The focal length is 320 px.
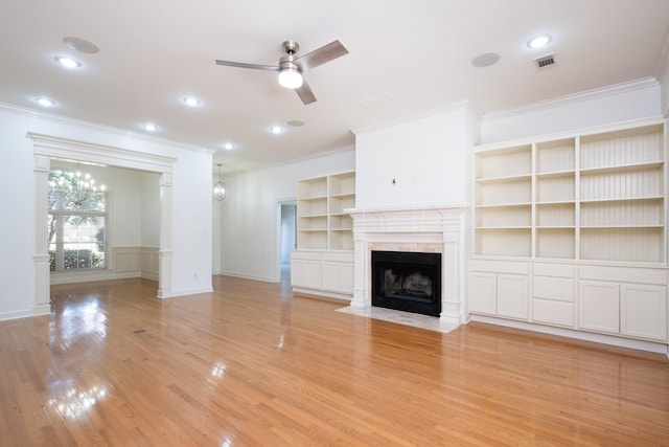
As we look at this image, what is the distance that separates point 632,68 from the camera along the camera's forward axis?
3.51 meters

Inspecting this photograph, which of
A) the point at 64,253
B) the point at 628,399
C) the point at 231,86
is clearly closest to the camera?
the point at 628,399

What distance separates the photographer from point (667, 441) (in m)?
1.97

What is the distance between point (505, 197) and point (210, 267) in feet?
19.1

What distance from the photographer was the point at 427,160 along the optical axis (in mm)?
4777

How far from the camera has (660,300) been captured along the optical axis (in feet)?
11.0

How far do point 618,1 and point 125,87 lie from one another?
5003 millimetres

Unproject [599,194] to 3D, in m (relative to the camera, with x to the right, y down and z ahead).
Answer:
(3.32, -0.37, 4.05)

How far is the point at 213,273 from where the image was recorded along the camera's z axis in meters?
9.89

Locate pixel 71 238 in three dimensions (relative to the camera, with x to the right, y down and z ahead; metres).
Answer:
(-6.78, 0.38, 8.33)

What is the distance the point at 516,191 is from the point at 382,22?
317 cm

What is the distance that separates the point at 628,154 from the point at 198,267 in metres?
7.26

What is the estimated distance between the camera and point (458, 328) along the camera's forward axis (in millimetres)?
4266

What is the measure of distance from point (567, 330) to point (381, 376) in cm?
264

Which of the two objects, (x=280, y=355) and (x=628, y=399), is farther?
(x=280, y=355)

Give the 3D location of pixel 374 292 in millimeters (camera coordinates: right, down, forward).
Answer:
(678, 1162, 5441)

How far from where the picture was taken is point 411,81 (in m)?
3.82

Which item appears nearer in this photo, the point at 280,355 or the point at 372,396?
the point at 372,396

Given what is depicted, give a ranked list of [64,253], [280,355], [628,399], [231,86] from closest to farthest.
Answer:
[628,399]
[280,355]
[231,86]
[64,253]

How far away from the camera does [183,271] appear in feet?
21.5

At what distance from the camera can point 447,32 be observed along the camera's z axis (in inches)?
114

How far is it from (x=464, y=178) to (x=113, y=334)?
4948 mm

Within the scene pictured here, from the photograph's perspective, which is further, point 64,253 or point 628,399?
point 64,253
